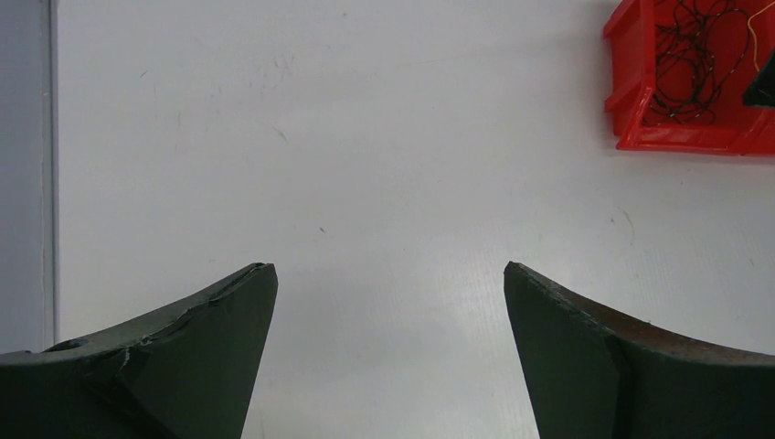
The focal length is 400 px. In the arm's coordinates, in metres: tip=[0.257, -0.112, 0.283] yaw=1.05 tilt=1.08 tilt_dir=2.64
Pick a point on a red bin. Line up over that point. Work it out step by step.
Red bin: pixel (738, 133)
Going straight down, the gripper lands at: (402, 293)
Gap right in the picture ≈ 0.325 m
Gap up in the picture ≈ 0.149 m
Picture right, in the arm's axes = (cos(yaw), sin(yaw)) = (cos(1.05), sin(1.05)) = (0.498, 0.867)
Picture up, in the arm's axes = (-sin(yaw), cos(yaw)) = (-0.867, 0.498)
Move = gap right × picture right + gap up × picture up = 0.325 × (0.498, 0.867) + 0.149 × (-0.867, 0.498) = (0.033, 0.356) m
Target = tip + move = (0.257, -0.112) + (0.033, 0.356) = (0.290, 0.244) m
Distance to move = √(0.033² + 0.356²) = 0.358 m
Lined up to begin with (within 0.02 m)? 0.358 ≥ 0.02, so no
